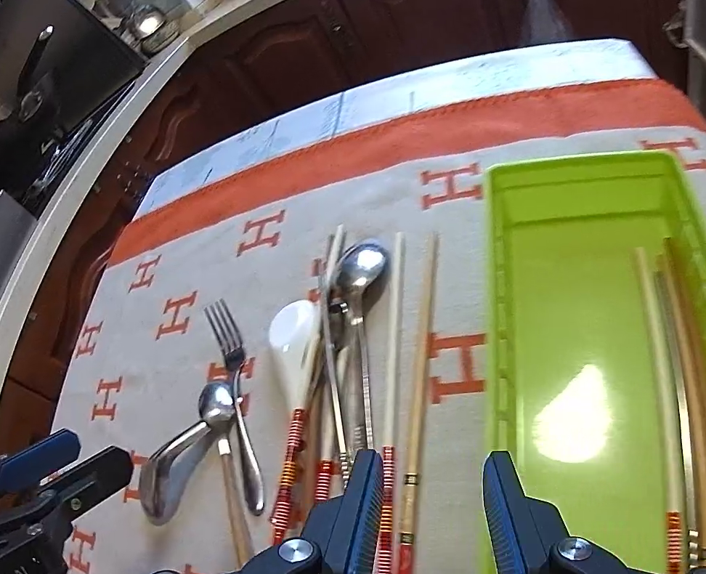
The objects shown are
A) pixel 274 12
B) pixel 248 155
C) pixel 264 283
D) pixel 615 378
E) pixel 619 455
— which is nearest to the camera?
pixel 619 455

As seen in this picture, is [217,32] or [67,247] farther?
[217,32]

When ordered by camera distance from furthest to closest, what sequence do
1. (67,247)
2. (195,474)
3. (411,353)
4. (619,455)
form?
(67,247) > (195,474) > (411,353) > (619,455)

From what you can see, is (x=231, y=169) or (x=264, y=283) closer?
(x=264, y=283)

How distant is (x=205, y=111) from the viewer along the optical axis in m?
0.950

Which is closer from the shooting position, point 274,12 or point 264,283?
point 264,283

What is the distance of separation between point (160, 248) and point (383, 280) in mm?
311

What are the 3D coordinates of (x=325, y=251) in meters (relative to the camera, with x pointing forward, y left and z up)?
(0.344, 0.021, 0.027)

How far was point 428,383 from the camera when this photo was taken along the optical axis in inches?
9.50

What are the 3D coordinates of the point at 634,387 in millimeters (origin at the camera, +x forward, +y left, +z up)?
(185, -139, -47)

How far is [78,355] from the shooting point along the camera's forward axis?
0.464 m

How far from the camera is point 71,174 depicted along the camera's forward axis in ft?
2.048

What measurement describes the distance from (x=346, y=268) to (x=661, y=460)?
0.229 metres

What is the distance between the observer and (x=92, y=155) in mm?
633

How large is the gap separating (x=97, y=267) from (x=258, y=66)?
0.604 meters

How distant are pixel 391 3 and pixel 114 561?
3.328 feet

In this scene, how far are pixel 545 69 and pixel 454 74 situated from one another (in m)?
0.099

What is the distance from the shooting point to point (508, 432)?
7.38 inches

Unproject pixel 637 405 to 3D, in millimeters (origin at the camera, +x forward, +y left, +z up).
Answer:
(179, -138, -54)

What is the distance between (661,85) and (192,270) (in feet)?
1.550

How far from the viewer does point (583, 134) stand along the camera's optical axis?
0.301m

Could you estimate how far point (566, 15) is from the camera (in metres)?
0.746

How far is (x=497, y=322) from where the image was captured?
203mm
